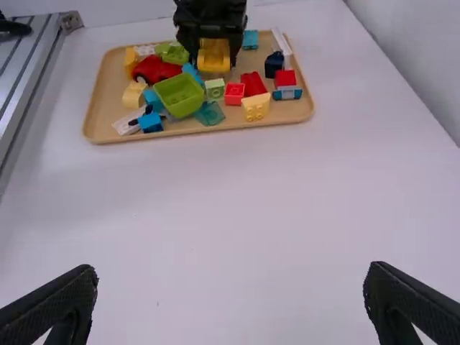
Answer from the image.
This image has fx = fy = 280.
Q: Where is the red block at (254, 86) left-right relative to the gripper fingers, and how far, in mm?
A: 37 millimeters right
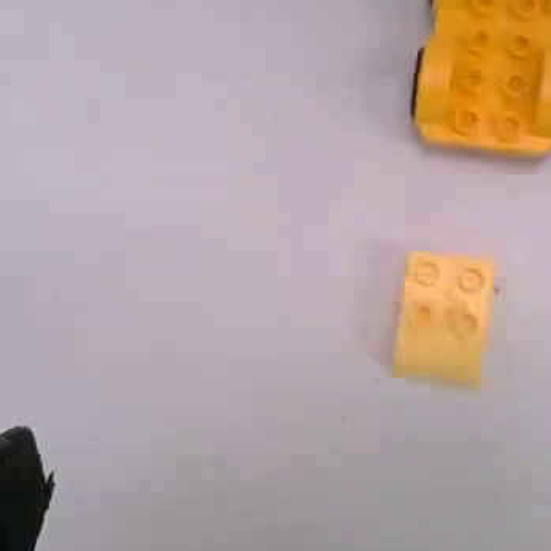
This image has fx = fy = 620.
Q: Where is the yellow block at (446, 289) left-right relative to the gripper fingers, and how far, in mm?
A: 37 millimeters right
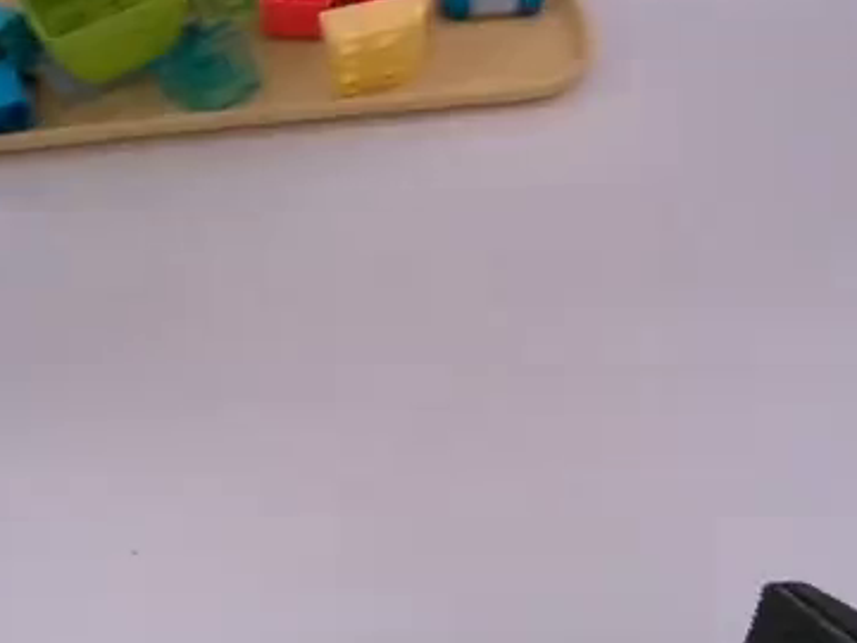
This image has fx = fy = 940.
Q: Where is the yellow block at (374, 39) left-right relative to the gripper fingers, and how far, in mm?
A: 29 millimeters right
